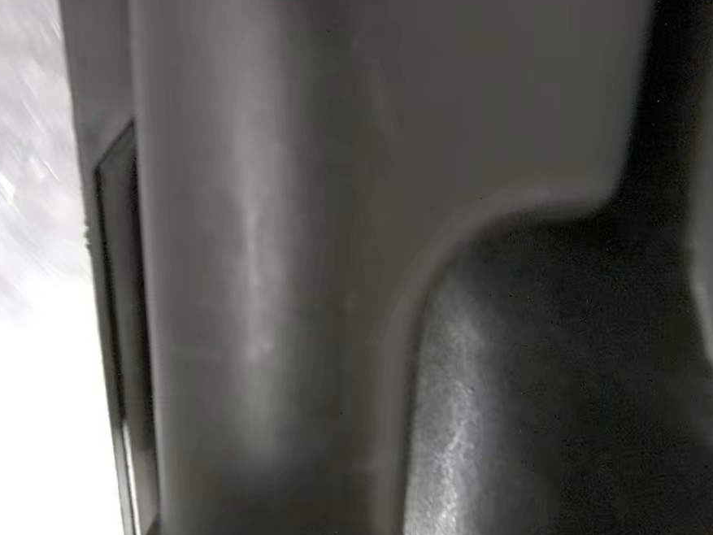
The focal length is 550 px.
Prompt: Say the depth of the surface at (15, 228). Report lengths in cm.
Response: That's 20.0 cm.

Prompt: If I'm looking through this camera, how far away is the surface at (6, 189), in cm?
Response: Approximately 19.6 cm.

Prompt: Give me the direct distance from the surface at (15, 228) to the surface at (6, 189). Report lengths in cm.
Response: Straight line: 1.5 cm.

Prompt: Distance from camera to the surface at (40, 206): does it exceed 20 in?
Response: nope

